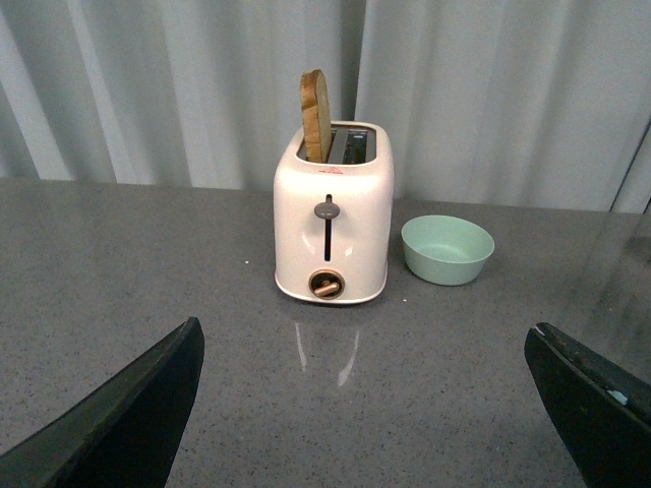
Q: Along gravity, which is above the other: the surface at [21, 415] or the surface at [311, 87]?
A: surface at [311, 87]
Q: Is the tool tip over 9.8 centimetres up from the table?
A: Yes
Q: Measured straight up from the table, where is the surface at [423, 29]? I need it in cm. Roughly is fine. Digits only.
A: 28
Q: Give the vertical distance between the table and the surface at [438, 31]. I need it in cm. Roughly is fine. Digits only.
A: 28
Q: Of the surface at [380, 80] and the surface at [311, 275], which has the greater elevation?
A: surface at [380, 80]
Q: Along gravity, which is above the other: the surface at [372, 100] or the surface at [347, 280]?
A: surface at [372, 100]
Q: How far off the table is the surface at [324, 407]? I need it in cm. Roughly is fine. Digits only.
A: 0
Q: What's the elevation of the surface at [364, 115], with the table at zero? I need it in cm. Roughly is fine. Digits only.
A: 16
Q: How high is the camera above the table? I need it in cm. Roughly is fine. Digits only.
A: 31
